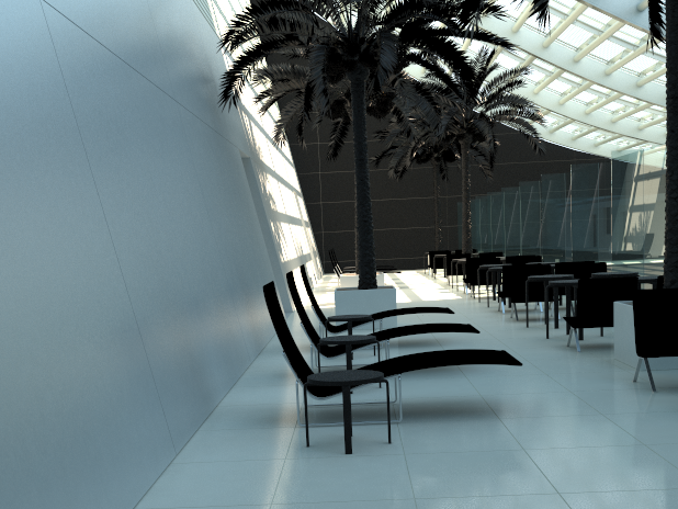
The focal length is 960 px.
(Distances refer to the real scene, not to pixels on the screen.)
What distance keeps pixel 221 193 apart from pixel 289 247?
10552 millimetres

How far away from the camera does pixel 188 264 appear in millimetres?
9384

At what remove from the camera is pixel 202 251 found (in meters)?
10.5

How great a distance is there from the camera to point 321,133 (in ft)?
133

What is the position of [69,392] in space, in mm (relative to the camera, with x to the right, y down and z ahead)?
(-1401, 714, 4906)

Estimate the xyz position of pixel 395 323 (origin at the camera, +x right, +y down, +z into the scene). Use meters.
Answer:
(0.92, 1.12, 15.53)

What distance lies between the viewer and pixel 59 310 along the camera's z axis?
5.15 metres

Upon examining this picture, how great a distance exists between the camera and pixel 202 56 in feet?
52.9

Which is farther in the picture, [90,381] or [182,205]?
[182,205]

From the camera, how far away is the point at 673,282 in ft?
33.6

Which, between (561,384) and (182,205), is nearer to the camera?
(561,384)

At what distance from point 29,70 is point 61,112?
0.50 metres

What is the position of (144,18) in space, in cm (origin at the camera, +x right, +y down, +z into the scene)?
(-218, -262, 1108)

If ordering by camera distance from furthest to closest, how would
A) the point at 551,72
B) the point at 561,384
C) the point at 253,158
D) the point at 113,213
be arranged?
the point at 551,72, the point at 253,158, the point at 561,384, the point at 113,213

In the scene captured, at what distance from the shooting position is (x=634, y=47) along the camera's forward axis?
24.9m

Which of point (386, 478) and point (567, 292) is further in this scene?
point (567, 292)

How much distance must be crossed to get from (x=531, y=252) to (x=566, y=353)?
12758 millimetres

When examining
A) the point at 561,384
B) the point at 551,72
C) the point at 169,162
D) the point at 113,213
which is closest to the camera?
the point at 113,213

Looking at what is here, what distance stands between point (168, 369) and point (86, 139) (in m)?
1.79

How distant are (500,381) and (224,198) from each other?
18.7 ft

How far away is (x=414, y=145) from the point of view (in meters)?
29.9

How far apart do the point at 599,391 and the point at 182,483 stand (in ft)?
14.3

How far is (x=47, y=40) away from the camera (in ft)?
21.6
